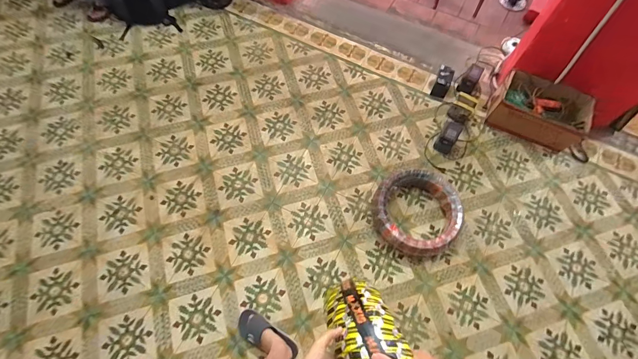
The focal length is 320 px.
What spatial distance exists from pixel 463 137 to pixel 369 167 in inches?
21.94

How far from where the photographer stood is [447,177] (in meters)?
1.66

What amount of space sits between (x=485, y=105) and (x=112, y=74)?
6.963ft

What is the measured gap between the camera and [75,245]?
57.20 inches

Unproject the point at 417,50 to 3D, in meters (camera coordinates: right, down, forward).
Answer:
(0.619, -0.808, 2.029)

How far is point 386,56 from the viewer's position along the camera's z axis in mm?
1989

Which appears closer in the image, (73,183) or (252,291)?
(252,291)

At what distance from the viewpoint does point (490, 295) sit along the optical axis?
1.42 metres

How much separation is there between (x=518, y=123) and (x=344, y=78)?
94.9cm

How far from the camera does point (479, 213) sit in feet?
5.21

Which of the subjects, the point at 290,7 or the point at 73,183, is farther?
the point at 290,7

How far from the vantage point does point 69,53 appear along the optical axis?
1875 millimetres

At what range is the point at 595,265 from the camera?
147.5 cm

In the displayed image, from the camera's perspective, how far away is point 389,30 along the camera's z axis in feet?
6.86

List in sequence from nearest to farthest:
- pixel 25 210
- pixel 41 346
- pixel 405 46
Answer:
pixel 41 346 < pixel 25 210 < pixel 405 46

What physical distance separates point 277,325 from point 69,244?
3.310ft

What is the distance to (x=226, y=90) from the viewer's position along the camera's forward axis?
6.017ft

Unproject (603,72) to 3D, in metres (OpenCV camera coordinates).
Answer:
(1.327, -0.501, 1.511)

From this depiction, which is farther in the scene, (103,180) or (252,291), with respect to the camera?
(103,180)

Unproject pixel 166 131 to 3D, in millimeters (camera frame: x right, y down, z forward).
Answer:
(-812, -253, 1722)

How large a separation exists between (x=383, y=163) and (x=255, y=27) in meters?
1.20

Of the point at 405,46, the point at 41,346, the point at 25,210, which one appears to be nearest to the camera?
the point at 41,346

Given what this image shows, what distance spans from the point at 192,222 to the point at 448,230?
3.865ft
